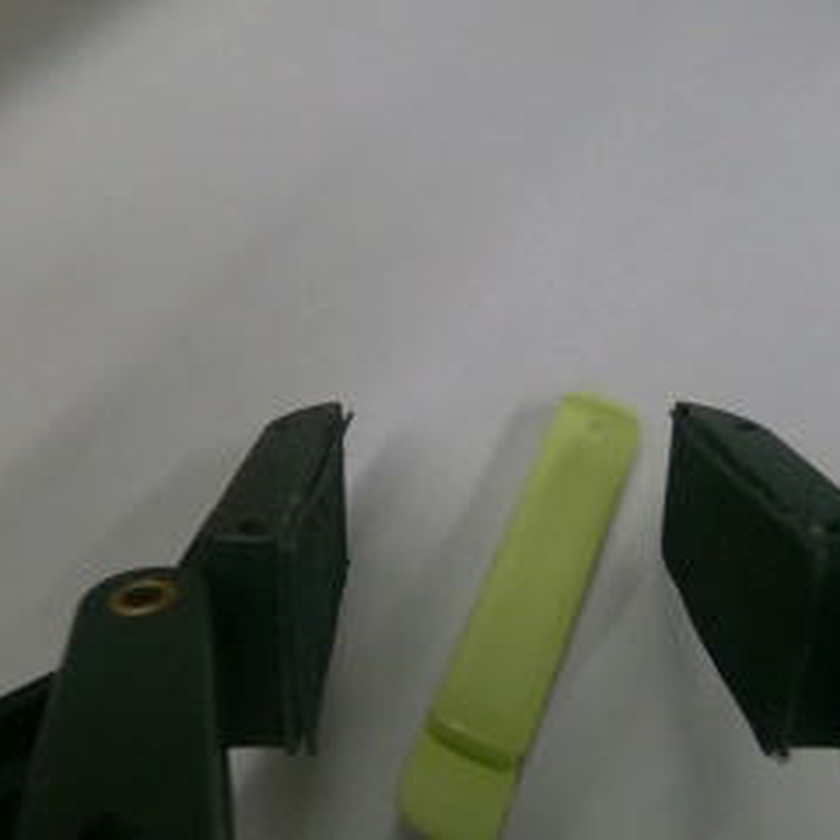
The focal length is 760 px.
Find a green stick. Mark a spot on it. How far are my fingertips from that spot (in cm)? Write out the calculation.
Where the fingertips would meet: pixel (492, 470), depth ≈ 11.4 cm
Green stick: pixel (526, 614), depth ≈ 10.2 cm
Ahead = object depth - fingertip depth = 10.2 - 11.4 = -1.2 cm
Right of the fingertips ≈ 0.4 cm
Down from the fingertips ≈ 1.9 cm
Straight-line distance = √(ahead² + right² + down²) = √((-1.2)² + 0.4² + 1.9²) = 2.3 cm
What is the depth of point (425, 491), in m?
0.119
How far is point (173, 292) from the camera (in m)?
0.134
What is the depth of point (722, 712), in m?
0.105
